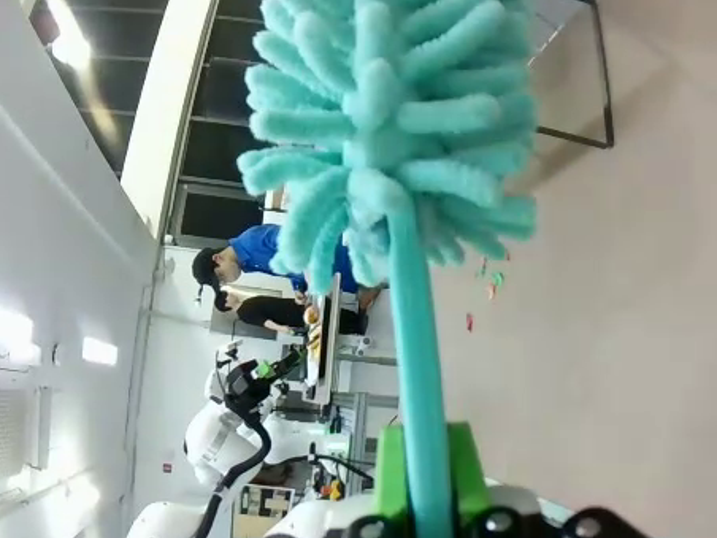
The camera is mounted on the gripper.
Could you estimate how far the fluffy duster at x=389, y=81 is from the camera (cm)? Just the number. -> 13.1
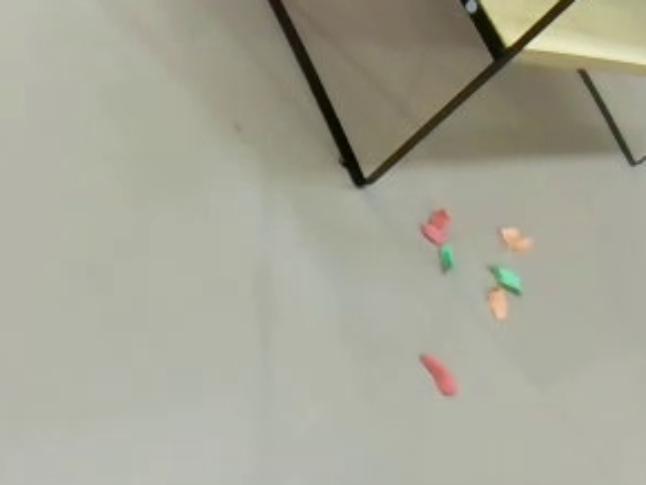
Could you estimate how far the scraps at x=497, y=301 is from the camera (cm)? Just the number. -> 64.8
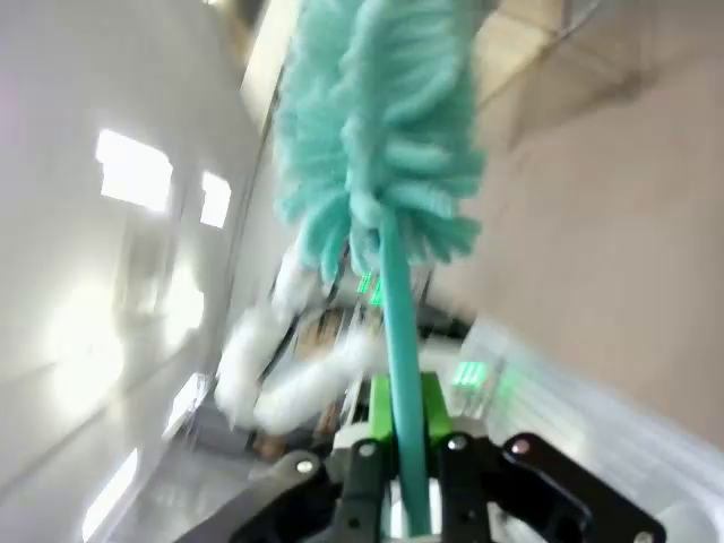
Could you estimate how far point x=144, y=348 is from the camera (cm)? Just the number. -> 311.1
